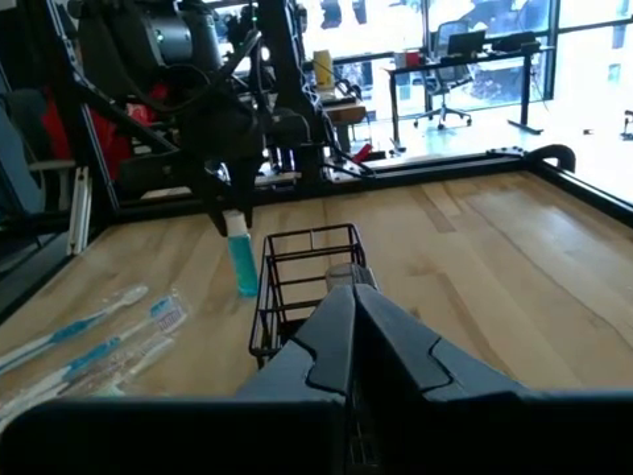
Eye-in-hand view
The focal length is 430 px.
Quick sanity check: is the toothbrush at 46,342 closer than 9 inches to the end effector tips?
No
